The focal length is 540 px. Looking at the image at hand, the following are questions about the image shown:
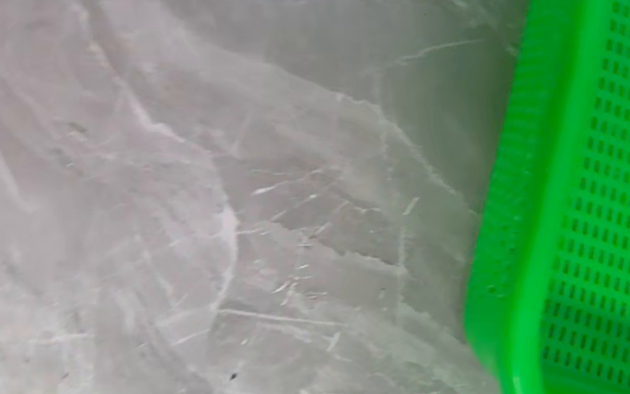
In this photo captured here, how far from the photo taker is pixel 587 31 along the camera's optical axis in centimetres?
24.0

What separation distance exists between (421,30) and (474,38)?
0.033 m

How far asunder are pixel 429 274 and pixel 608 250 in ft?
0.351

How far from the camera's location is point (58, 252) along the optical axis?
265 millimetres

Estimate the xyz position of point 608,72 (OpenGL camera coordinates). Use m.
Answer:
(0.171, 0.071, -0.357)

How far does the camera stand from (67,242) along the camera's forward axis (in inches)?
10.49

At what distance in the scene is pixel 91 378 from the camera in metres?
0.268

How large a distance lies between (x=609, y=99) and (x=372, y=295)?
18.2 centimetres

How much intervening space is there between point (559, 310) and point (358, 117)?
0.500ft

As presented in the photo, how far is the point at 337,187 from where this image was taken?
311 mm

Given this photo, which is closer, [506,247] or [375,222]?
[506,247]

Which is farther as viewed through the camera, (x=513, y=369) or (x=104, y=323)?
(x=104, y=323)

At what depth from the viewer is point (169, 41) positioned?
0.939 ft

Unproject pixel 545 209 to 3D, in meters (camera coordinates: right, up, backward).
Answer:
(0.086, -0.003, -0.230)

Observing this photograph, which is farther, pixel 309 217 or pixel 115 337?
pixel 309 217

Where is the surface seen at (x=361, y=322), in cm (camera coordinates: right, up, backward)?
(2.2, -6.3, -31.1)

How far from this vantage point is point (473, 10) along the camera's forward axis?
0.341 m

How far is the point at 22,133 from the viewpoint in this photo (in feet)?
0.857

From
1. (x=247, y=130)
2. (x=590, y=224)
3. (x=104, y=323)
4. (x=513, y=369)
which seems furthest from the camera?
(x=590, y=224)

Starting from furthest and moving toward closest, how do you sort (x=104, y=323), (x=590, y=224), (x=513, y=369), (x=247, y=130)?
(x=590, y=224), (x=247, y=130), (x=104, y=323), (x=513, y=369)

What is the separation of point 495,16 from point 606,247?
141mm

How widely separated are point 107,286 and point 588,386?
0.894 ft

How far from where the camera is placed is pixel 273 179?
0.984ft
